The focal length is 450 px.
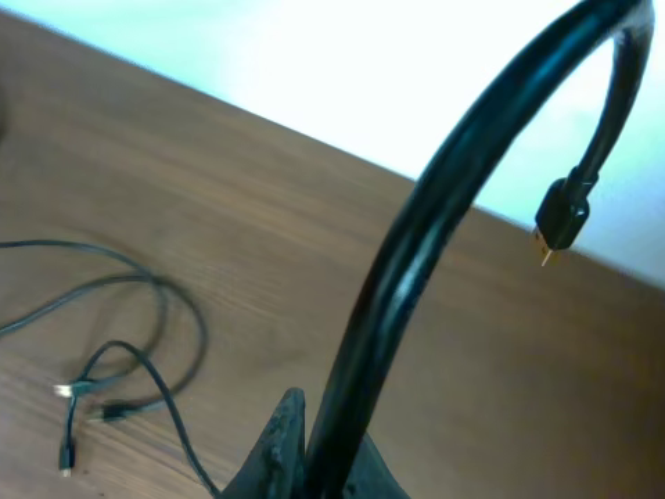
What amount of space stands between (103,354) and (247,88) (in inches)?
13.90

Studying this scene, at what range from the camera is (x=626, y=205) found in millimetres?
510

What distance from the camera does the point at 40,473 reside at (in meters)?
0.406

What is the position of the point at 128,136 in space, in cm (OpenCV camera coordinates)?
(-25.4, -14.0, 55.0)

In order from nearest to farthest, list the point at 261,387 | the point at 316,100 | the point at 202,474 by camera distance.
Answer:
the point at 202,474, the point at 261,387, the point at 316,100

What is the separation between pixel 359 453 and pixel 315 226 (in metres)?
0.488

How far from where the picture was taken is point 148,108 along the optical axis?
0.569 m

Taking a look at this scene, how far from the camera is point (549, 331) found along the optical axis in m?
0.553

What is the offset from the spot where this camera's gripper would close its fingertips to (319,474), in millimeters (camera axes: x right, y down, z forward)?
(1, -2, -30)

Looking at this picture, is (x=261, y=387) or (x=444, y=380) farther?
(x=444, y=380)

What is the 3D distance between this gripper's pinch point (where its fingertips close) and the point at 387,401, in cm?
41.6

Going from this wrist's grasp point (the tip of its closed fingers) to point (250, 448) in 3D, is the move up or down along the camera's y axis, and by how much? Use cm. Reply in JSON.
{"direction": "down", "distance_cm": 16.4}

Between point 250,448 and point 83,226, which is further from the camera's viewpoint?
point 83,226

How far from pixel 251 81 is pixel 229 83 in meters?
0.035

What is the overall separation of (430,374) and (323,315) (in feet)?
0.448

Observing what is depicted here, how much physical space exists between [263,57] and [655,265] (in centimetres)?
54.9

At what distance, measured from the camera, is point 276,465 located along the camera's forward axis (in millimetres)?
62

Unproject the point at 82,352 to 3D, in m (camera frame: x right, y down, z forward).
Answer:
(-0.255, 0.105, 0.450)

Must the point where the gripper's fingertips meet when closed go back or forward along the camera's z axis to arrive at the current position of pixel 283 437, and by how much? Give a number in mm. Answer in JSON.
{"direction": "back", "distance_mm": 24}

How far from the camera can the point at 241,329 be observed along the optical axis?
48.7 cm

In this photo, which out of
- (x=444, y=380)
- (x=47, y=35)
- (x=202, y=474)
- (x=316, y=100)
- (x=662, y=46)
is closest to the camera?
(x=662, y=46)

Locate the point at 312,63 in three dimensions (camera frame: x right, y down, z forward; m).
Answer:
(-0.022, -0.205, 0.493)

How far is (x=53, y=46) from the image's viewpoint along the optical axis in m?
0.580

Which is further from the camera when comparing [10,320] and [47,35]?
[47,35]

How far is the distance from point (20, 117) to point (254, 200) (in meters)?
0.303

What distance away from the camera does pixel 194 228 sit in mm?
521

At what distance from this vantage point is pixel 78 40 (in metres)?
0.589
